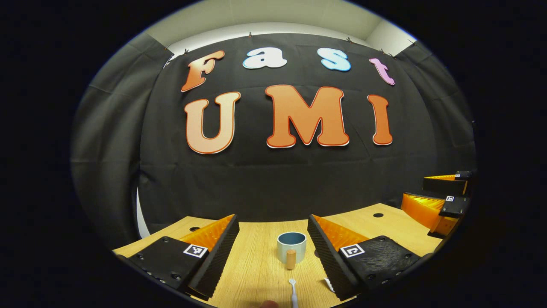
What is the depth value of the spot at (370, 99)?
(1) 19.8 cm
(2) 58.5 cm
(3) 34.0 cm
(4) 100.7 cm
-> (2) 58.5 cm
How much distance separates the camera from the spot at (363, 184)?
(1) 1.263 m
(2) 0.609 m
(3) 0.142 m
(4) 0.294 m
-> (2) 0.609 m
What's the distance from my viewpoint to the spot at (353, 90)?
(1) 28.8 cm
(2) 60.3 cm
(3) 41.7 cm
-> (2) 60.3 cm
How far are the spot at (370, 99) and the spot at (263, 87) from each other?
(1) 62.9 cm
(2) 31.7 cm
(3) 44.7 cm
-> (1) 62.9 cm
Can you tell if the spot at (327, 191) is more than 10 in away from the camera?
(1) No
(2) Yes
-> (2) Yes
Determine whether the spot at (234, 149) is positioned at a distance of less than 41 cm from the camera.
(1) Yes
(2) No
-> (2) No
